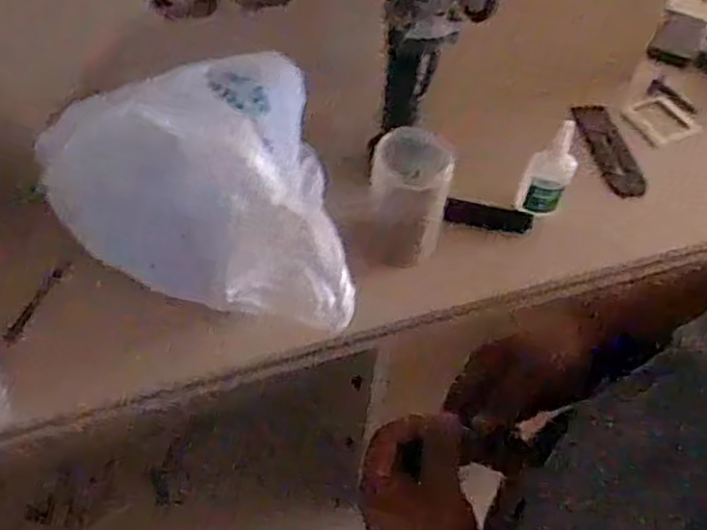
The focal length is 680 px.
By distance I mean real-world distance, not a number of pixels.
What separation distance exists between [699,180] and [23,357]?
3.154 ft

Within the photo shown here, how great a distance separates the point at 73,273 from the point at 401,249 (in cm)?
36.6

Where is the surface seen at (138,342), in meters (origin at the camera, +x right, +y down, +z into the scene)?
(-0.241, 0.087, 0.759)

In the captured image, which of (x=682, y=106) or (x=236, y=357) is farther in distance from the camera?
(x=682, y=106)

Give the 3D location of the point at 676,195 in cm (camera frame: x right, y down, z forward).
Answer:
(49.7, -10.7, 104.5)

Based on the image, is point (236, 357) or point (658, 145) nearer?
point (236, 357)

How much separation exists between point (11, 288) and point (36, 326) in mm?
47

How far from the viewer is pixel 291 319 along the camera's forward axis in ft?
2.156

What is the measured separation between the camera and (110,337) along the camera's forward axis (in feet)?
2.454

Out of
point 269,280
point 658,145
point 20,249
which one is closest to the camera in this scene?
point 269,280

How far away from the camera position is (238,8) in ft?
2.567

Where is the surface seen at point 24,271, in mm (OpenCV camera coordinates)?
(-347, 7, 716)

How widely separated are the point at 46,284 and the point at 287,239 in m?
0.273

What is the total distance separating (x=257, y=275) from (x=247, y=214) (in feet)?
0.204

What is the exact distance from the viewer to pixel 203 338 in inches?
30.82

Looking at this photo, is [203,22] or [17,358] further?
[203,22]

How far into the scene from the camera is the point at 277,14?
806mm

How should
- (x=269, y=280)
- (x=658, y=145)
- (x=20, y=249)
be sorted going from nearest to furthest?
(x=269, y=280)
(x=20, y=249)
(x=658, y=145)

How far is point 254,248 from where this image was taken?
66.1cm

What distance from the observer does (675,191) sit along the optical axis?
41.11 inches

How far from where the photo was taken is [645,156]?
1048 mm

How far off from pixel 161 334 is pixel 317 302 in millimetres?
222

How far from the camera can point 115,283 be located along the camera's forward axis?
30.30 inches
